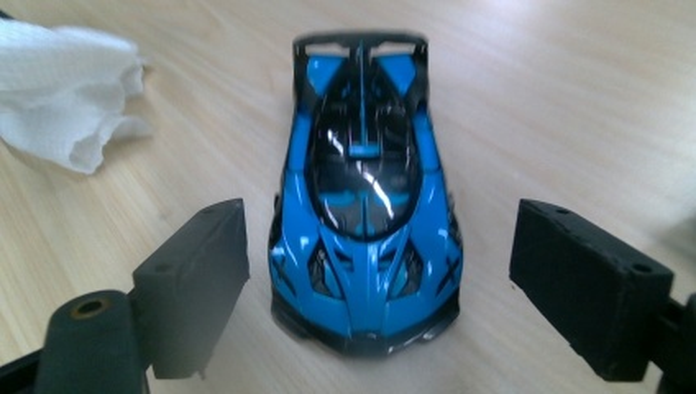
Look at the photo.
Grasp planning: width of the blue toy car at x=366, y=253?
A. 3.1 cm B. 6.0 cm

B

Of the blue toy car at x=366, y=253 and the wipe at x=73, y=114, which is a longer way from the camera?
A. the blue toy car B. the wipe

B

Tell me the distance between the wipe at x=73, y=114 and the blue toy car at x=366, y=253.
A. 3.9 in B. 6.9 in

B

